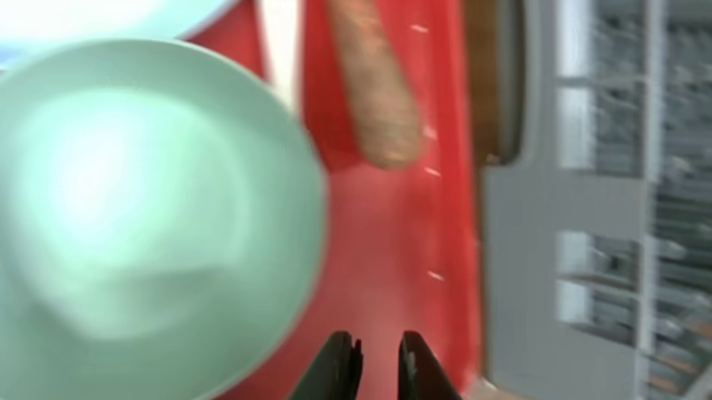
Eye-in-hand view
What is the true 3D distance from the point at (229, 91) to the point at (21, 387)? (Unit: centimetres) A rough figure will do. Taking depth into account, the point at (229, 91) and the point at (21, 387) are 11 cm apart.
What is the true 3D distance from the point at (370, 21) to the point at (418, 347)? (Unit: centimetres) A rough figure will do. Taking depth into account, the point at (370, 21) and the point at (418, 347) are 17 cm apart.
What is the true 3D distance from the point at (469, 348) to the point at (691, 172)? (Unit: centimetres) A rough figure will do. Taking depth into account, the point at (469, 348) and the point at (691, 172) are 35 cm apart.
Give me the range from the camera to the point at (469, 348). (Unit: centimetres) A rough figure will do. The distance from the camera to the point at (469, 348) is 30 cm.
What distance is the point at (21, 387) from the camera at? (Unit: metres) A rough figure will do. Seen from the camera, the point at (21, 387) lies at a depth of 0.14 m.
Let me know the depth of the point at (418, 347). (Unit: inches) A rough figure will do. From the lens, the point at (418, 347) is about 3 in away.
